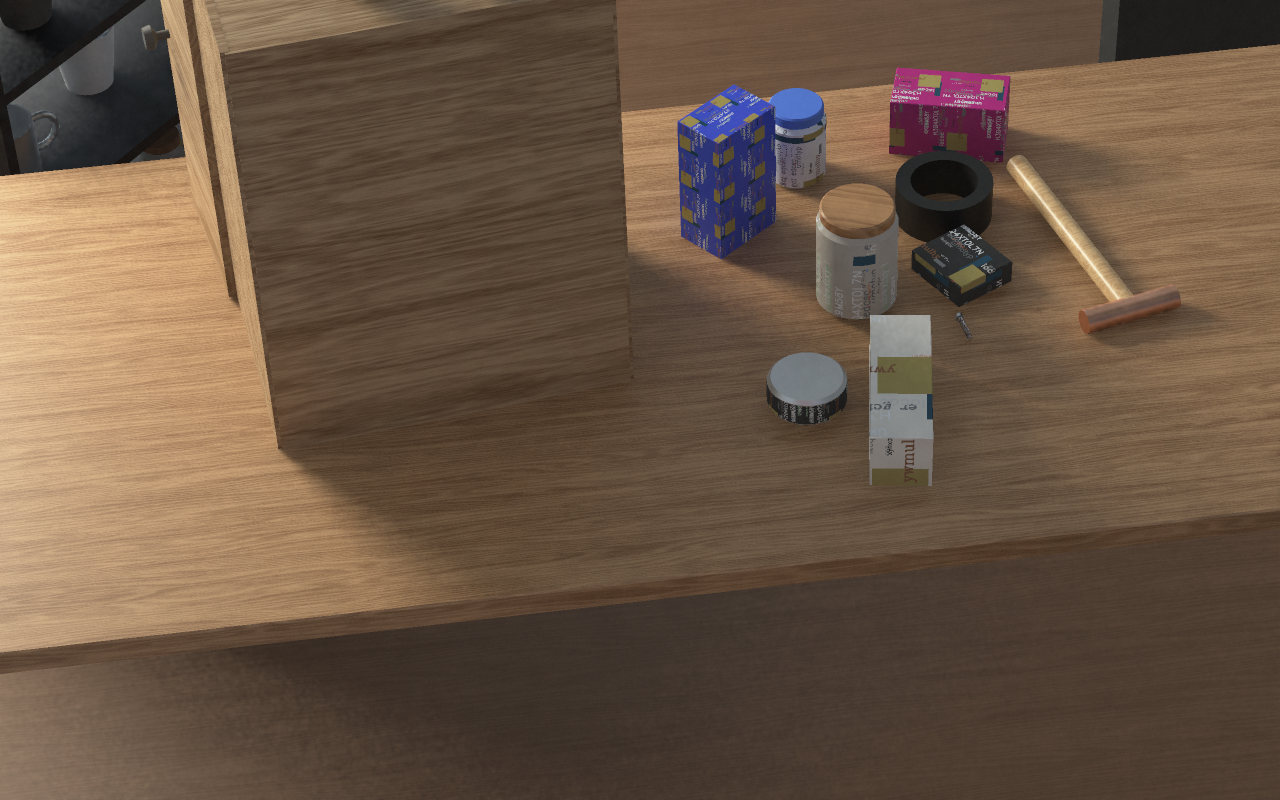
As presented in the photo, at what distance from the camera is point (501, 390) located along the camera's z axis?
3435 millimetres

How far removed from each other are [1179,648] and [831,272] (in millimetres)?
1062

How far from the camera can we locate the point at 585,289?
3374 millimetres

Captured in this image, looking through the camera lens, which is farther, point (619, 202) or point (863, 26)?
point (863, 26)

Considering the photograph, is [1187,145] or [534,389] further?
[1187,145]

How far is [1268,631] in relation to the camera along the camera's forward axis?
4320 mm

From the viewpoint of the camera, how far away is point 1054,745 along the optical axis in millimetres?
4182

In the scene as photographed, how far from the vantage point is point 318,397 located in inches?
132.89

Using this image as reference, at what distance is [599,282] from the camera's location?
3.373m

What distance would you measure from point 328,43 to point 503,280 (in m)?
0.363

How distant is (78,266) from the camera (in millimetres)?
3652

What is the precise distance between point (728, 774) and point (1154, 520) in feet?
3.389

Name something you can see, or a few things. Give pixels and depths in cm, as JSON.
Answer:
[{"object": "box", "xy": [949, 113], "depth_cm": 370.0}, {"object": "can", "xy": [806, 388], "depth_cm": 340.2}]

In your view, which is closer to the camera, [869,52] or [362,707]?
[362,707]

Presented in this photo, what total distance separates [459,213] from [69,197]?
67.9 cm

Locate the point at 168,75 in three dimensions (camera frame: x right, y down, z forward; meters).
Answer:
(-0.621, -0.427, 4.267)

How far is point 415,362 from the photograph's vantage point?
337.9cm

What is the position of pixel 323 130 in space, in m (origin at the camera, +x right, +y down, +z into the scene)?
(-0.308, -0.263, 3.157)
